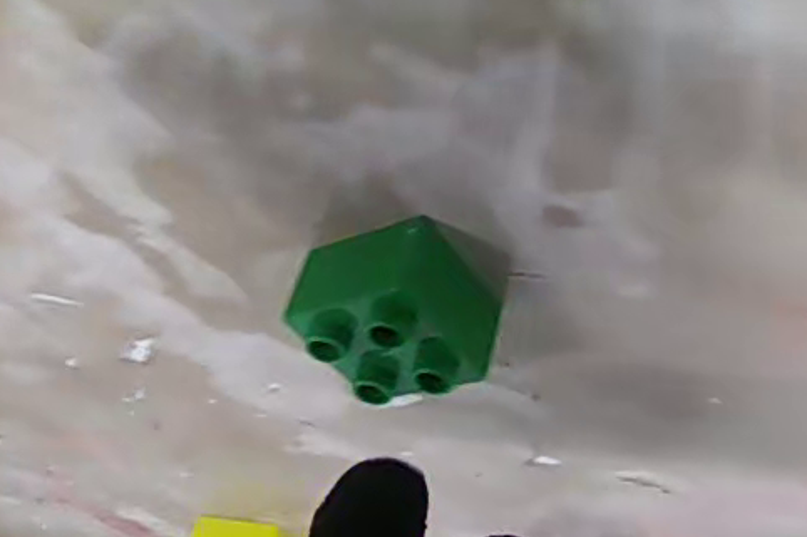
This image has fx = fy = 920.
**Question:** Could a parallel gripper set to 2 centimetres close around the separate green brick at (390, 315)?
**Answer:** Nope.

